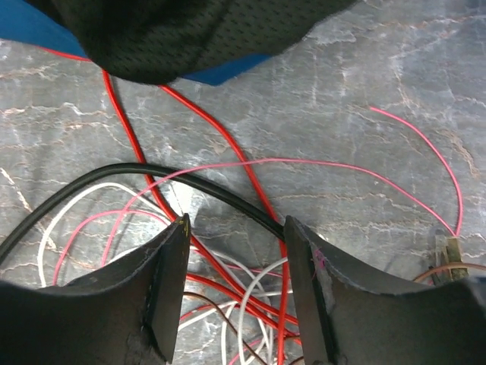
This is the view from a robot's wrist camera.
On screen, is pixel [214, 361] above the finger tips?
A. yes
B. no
B
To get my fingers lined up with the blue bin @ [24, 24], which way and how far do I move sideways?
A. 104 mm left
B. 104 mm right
A
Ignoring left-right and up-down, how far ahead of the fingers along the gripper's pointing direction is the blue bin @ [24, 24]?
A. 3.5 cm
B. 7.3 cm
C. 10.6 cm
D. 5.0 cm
B
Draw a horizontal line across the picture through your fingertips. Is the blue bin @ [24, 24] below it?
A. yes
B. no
B
